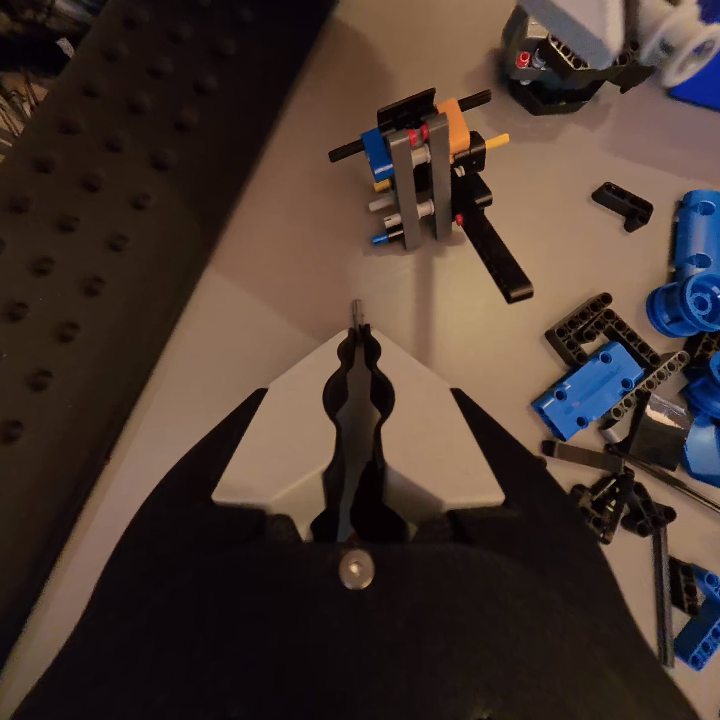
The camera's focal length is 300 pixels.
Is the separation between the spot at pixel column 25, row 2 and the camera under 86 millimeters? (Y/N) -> N
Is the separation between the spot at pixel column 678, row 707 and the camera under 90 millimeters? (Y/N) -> Y
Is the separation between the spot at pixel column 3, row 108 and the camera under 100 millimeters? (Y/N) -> N
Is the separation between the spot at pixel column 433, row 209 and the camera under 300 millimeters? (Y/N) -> Y
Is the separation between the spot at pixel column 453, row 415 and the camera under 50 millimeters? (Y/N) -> N
